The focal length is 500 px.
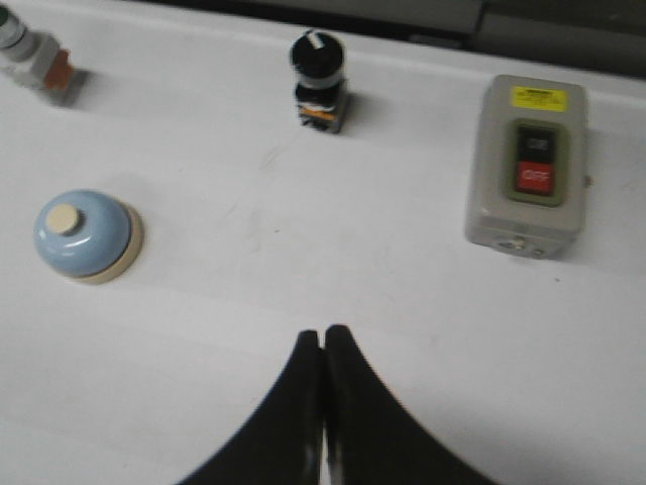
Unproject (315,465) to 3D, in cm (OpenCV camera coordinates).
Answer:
(-0.1, 3.1, 6.5)

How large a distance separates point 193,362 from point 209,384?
17mm

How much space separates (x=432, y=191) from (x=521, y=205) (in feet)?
0.236

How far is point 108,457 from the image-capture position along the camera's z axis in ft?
0.972

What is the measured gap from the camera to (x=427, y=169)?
352 millimetres

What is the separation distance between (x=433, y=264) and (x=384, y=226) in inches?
1.62

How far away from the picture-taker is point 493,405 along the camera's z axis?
0.968 ft

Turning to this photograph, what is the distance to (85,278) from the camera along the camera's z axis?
0.322 m

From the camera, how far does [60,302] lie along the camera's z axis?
0.330 metres

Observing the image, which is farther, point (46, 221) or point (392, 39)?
point (392, 39)

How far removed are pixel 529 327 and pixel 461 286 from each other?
4.7 centimetres

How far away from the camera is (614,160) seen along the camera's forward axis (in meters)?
0.347

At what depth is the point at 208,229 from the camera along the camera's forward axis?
343mm

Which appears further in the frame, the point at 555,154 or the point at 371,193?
the point at 371,193

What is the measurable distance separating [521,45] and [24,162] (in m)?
0.381

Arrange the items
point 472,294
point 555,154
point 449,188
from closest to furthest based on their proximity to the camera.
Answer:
1. point 555,154
2. point 472,294
3. point 449,188

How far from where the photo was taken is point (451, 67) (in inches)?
14.99

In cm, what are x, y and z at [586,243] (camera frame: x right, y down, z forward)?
(17.4, 0.8, 32.7)

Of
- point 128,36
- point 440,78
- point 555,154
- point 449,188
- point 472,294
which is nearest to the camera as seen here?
point 555,154

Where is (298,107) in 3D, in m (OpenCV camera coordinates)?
(-0.015, -0.086, 0.346)

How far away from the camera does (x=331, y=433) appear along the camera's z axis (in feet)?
0.303

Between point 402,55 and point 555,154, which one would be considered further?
point 402,55

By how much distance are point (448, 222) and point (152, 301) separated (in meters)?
0.204
